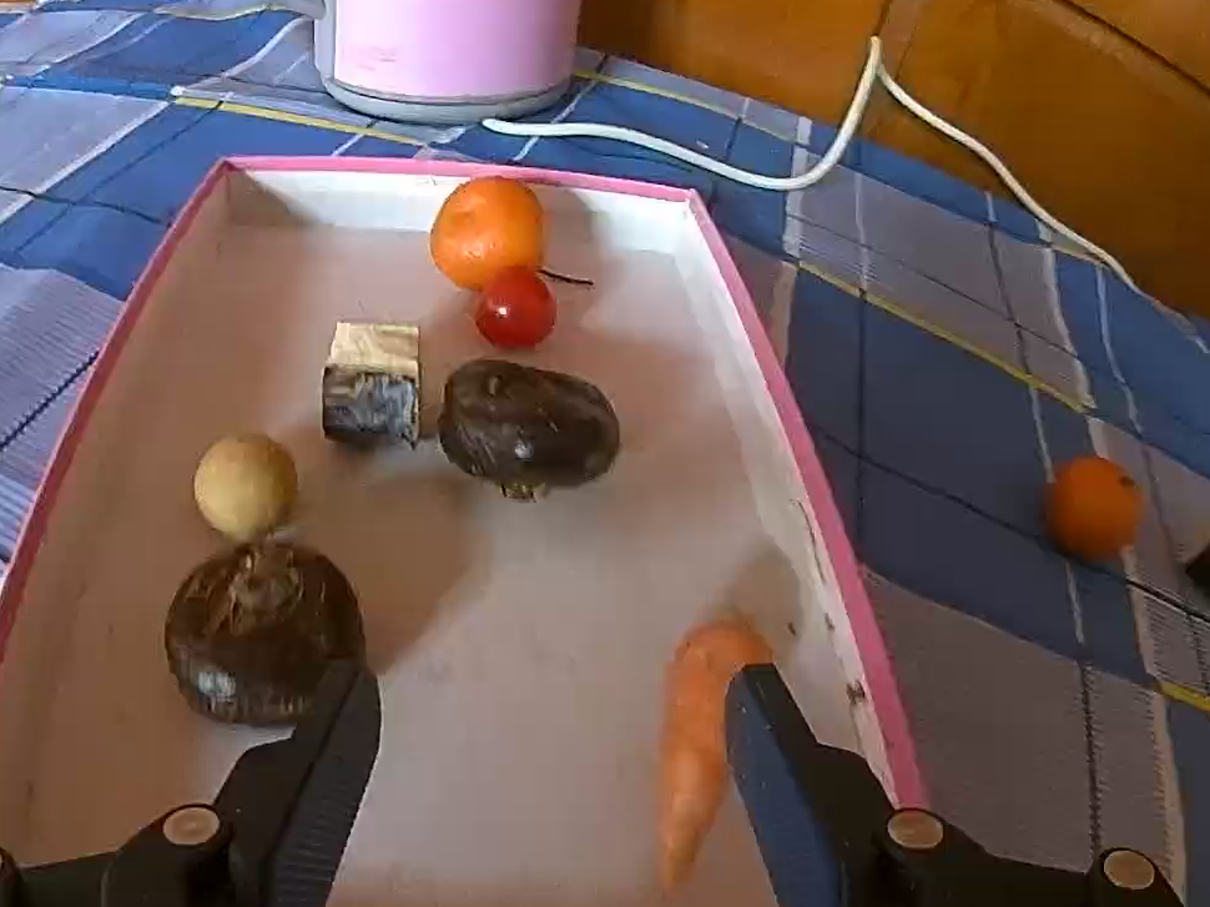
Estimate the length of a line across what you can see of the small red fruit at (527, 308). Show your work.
True span ≈ 2.4 cm
Edge pixels: (477, 308), (555, 308)
Span in the image = 555 - 477 = 78 px
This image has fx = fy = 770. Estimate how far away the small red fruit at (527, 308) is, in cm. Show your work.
Depth = focal length × true span / span in the image = 770 × 2.4 / 78 = 23.7 cm
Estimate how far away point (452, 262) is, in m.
0.242
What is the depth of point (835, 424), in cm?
24.9
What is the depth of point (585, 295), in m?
0.266
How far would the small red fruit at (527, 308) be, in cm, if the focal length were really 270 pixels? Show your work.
Depth = focal length × true span / span in the image = 270 × 2.4 / 78 = 8.3 cm
